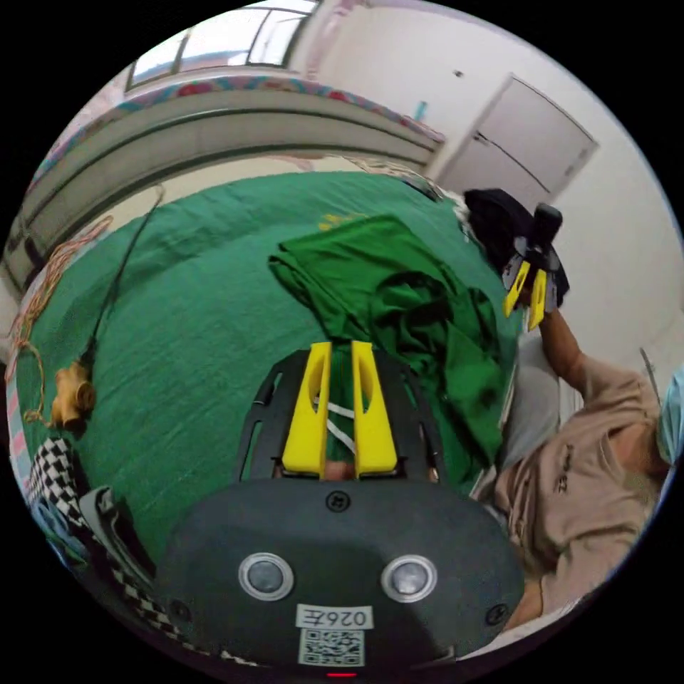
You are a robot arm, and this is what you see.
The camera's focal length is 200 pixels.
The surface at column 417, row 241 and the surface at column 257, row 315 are 50.3 cm apart.
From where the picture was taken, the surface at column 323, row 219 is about 43.1 cm away.
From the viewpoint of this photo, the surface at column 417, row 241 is 52.6 cm away.
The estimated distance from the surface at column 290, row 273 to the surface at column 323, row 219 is 21.7 cm.
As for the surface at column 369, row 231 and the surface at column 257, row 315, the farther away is the surface at column 369, row 231.
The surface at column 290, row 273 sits 33.0 cm from the camera.
